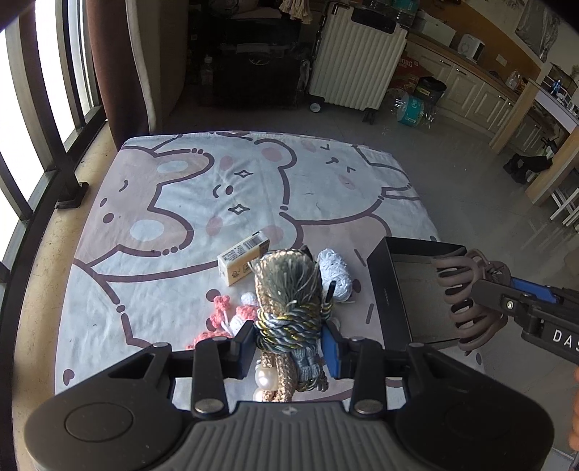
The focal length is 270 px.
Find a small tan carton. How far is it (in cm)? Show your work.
Position in the image: (232, 262)
Edge pixels: (220, 273), (269, 241)
Apparent size = sqrt((269 - 220)^2 + (273 - 241)^2) = 59 px
Physical size: about 8.1 cm
Depth = focal length * physical size / apparent size = 270 * 8.1 / 59 = 37.1 cm
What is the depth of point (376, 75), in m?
0.907
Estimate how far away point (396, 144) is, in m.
1.063
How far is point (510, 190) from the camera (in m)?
1.216
